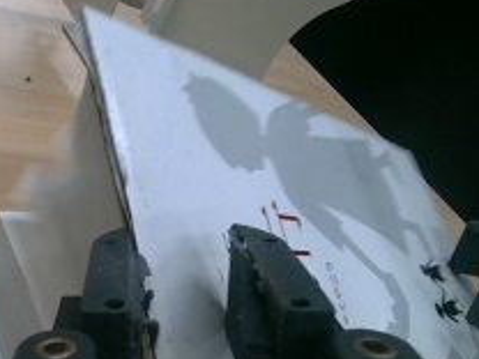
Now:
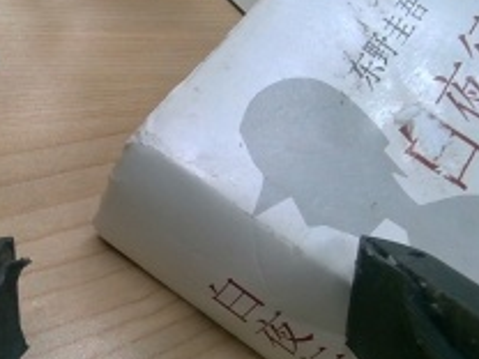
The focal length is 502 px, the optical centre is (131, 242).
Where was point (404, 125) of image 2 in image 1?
moved
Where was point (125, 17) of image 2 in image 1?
[0, 102]
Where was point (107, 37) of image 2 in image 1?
out of view
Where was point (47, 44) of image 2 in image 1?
out of view
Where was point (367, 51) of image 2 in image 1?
hidden
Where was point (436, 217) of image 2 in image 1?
hidden
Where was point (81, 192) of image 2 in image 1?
out of view
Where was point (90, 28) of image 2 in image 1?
out of view
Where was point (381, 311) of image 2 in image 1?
on the gripper
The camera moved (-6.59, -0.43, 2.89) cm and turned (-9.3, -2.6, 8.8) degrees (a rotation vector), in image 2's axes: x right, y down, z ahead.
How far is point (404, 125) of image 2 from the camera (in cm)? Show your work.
In image 1: it moved, so can't triangulate
Depth by eye ~ 12.5 cm
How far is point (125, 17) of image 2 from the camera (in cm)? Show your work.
In image 1: (0, 102)
Lens distortion: small
With the camera's turn undone = (0, 102) rotated by (9.3, 2.6, -8.8) degrees = (-10, 33)
Shift in x = -10 - 125 = -135 px
Pixels from centre = -10 - 131 = -141 px
Depth = (focal length * move right - pixels from centre * move ahead) / shift = (502 * (-6.59) - (-141) * 2.89) / (-135) = (-3308.18 - (-407.49)) / (-135) = -2900.69 / (-135) = 21.5 cm
